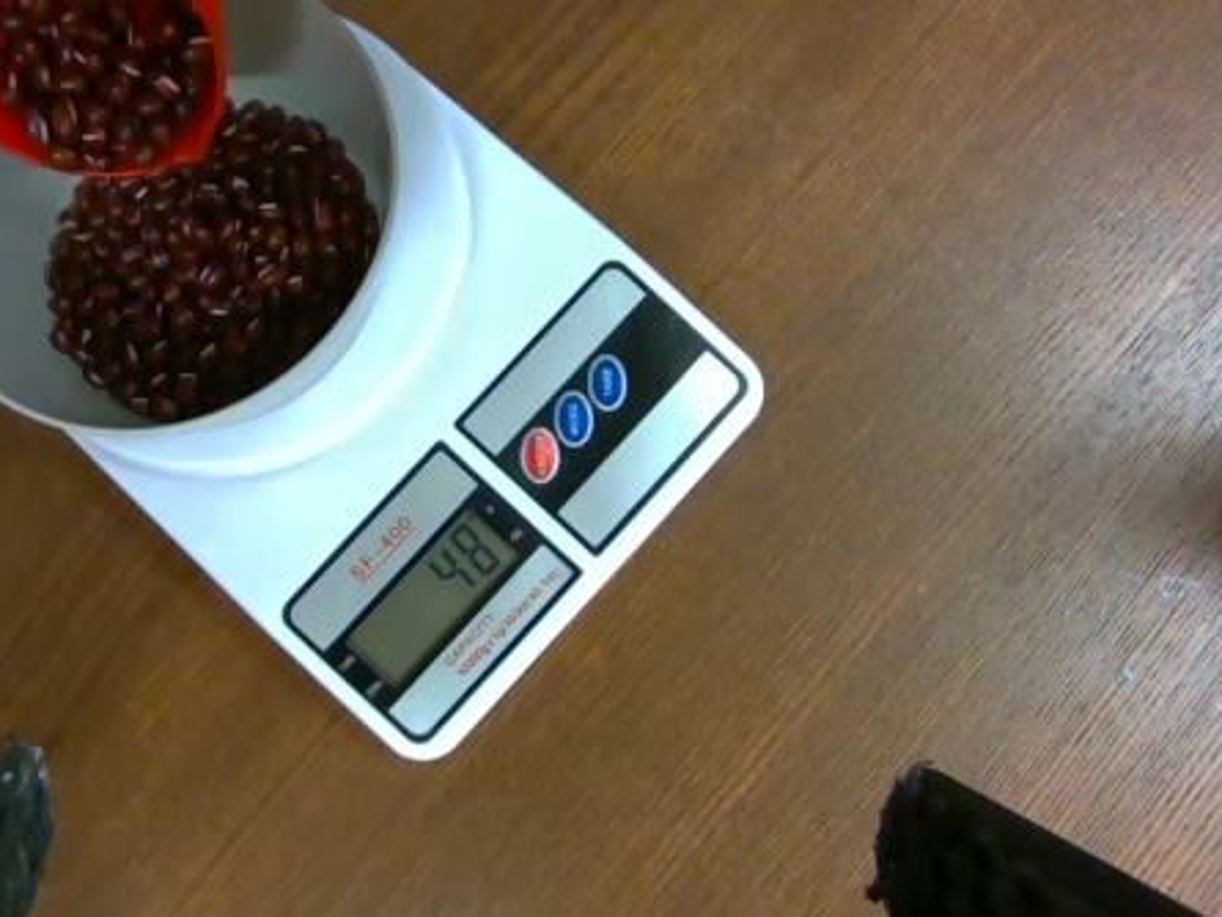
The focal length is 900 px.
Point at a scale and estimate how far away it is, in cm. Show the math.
Location: (413, 503)
Endpoints: (206, 572), (551, 185)
Apparent size = √((551 − 206)² + (572 − 185)²) = 518 px
Physical size ≈ 15.1 cm
Distance = focal length × physical size ÷ apparent size = 900 × 15.1 ÷ 518 = 26.2 cm
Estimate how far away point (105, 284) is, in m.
0.240
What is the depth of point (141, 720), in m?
0.274
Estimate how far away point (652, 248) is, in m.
0.282
